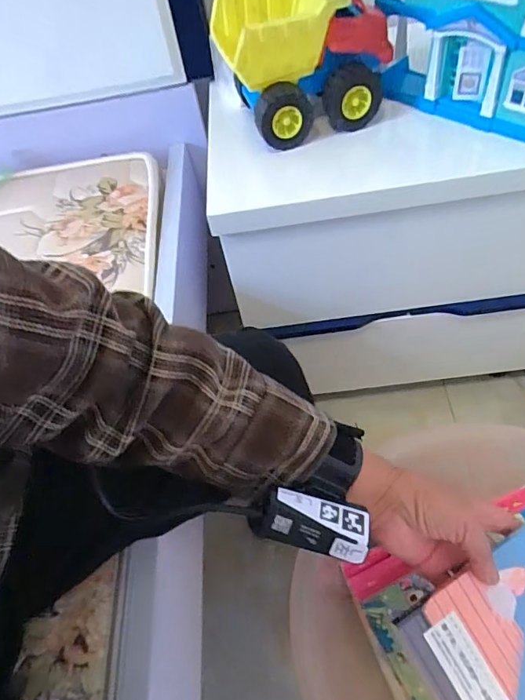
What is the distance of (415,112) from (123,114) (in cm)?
44.9

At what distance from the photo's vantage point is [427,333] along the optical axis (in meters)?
0.745

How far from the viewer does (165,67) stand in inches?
28.72

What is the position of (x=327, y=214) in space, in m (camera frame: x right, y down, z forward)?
(0.076, -0.153, 0.557)

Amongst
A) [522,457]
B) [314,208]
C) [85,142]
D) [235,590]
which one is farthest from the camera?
[85,142]

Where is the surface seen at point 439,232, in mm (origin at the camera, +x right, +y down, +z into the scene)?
(222, -144, 600)

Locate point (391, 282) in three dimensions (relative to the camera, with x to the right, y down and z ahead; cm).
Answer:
(18.0, -9.1, 66.6)

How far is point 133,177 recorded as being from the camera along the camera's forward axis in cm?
75.0

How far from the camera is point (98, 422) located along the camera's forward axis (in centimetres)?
26.8

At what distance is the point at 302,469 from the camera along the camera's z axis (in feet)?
0.997

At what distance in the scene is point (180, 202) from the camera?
90.1 centimetres

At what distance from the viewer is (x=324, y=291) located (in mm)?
664

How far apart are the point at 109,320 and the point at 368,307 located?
50.8 centimetres

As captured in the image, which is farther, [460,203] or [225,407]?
[460,203]

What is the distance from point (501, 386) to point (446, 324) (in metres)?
0.266

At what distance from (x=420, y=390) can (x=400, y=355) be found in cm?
17.0

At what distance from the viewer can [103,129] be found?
805 mm

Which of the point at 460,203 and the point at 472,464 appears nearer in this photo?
the point at 472,464

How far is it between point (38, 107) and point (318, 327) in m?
0.559

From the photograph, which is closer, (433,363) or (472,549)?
(472,549)

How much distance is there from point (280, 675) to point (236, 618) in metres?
0.102

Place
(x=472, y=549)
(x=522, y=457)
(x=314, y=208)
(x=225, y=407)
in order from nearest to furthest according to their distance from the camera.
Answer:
(x=225, y=407)
(x=472, y=549)
(x=522, y=457)
(x=314, y=208)

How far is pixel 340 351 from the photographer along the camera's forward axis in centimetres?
76.7
